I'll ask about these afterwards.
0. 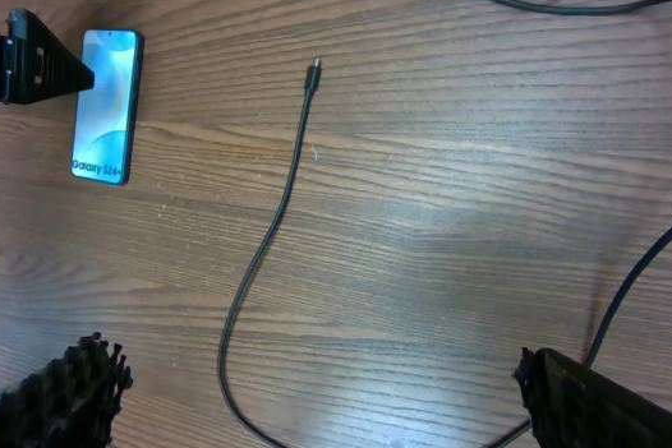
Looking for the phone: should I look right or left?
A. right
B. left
B
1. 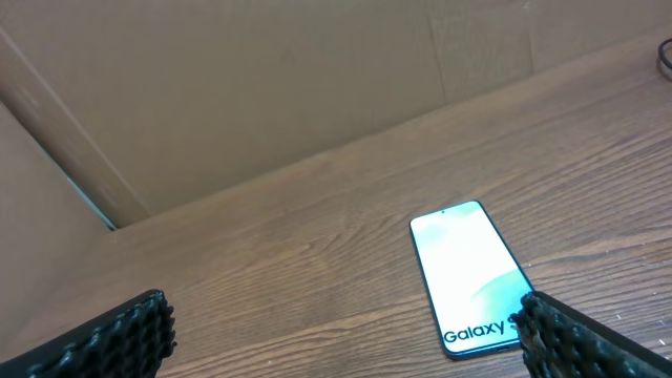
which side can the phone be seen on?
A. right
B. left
A
